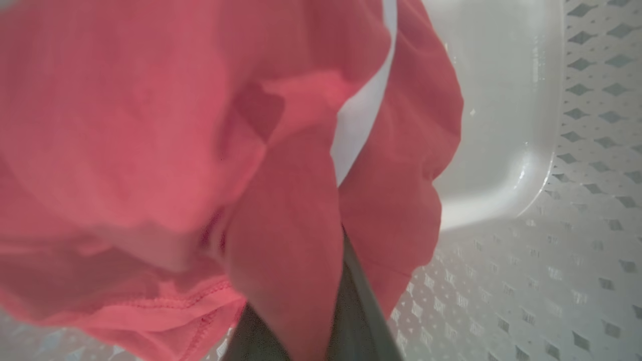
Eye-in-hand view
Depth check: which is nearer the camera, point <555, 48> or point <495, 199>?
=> point <555, 48>
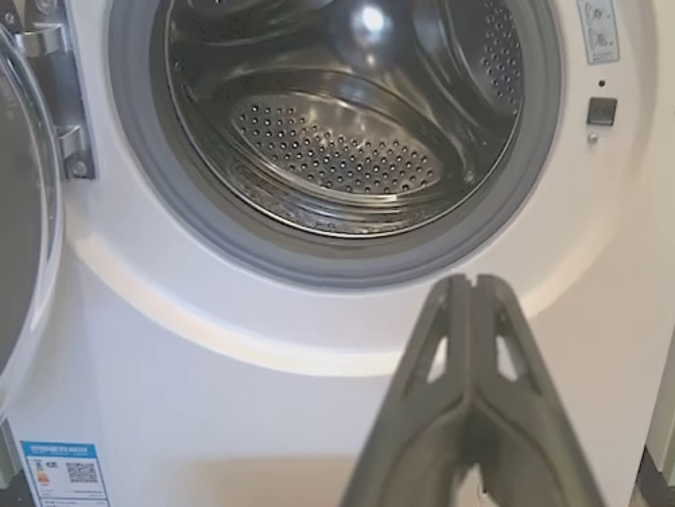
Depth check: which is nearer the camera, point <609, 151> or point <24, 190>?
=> point <24, 190>
